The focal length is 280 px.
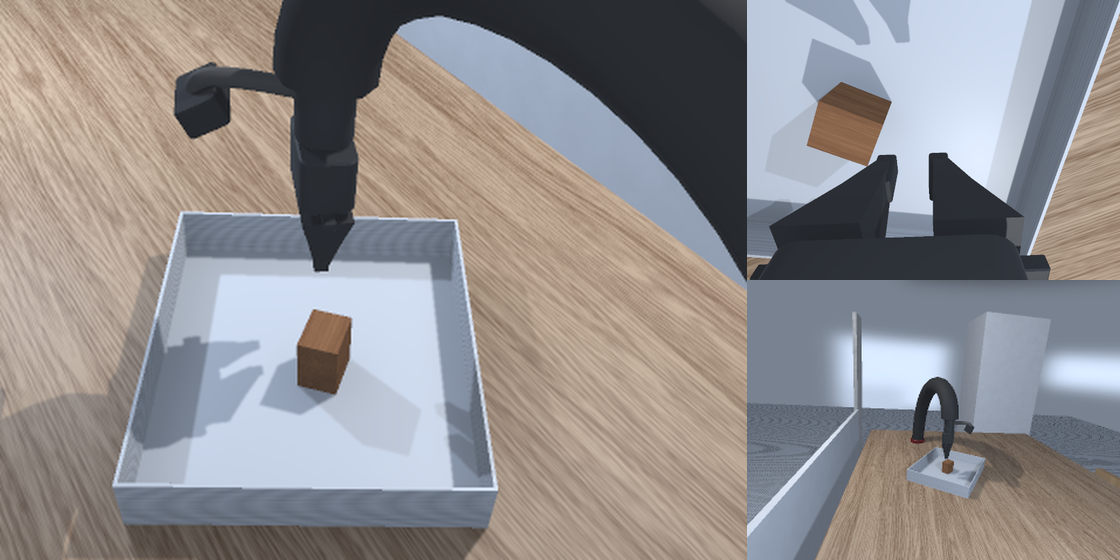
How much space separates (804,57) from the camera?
21.5 centimetres

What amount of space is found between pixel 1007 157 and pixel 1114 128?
0.318ft

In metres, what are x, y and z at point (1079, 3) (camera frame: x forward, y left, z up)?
(0.203, -0.106, 0.099)

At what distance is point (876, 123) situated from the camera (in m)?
0.18

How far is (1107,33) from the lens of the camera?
0.552 feet

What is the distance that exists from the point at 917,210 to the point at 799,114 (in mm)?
140

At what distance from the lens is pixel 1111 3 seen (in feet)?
0.55

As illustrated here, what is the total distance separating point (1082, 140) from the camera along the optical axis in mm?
253

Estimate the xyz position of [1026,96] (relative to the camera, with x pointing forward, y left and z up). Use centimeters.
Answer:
(23.2, -7.7, 3.5)

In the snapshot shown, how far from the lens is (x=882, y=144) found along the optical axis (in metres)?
0.25

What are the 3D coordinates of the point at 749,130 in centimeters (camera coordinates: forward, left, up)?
(23.9, 15.7, 0.8)

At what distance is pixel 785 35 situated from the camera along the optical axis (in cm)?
20.8

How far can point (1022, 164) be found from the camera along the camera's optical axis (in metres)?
0.26

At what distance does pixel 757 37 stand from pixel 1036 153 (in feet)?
0.79

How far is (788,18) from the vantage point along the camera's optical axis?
20.3cm
